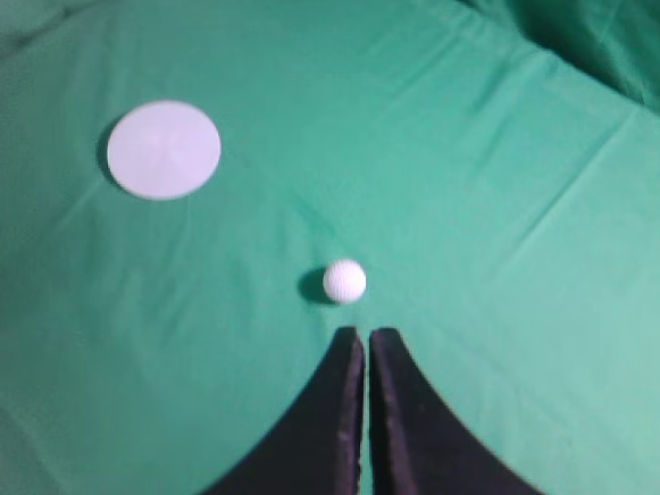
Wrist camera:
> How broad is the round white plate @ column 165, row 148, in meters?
0.125 m.
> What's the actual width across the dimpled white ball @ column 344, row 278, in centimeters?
3.8 cm.
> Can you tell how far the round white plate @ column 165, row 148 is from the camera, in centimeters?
63.0 cm.
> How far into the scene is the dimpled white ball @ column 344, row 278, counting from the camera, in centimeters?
51.9 cm.
